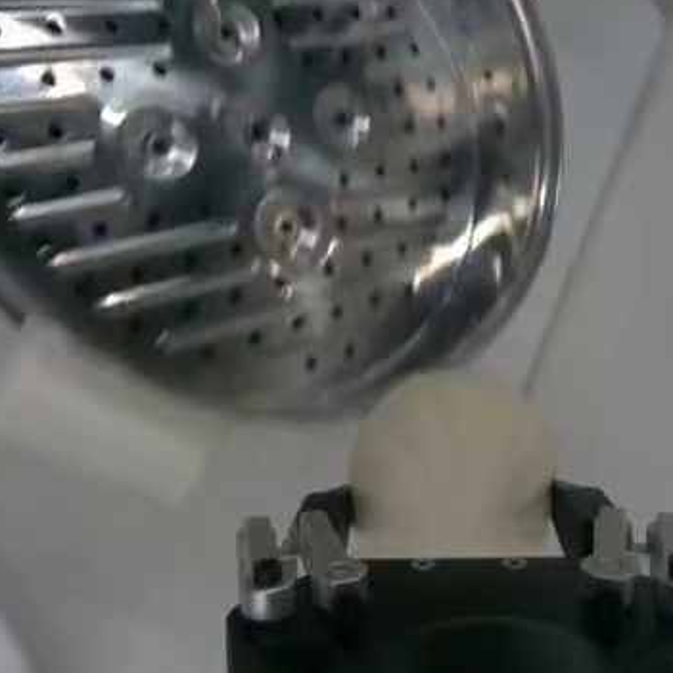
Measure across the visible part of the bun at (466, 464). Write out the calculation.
Actual span: about 7.6 cm
Edges: (349, 464), (556, 464)
Span in the image = 556 - 349 = 207 px
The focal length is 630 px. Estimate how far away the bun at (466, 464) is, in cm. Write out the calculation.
Depth = focal length * actual span / span in the image = 630 * 7.6 / 207 = 23.1 cm
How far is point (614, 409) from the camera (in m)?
0.507
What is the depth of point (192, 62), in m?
0.315
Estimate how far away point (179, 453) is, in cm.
25.6
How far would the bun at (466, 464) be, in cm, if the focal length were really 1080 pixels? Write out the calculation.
Depth = focal length * actual span / span in the image = 1080 * 7.6 / 207 = 39.7 cm
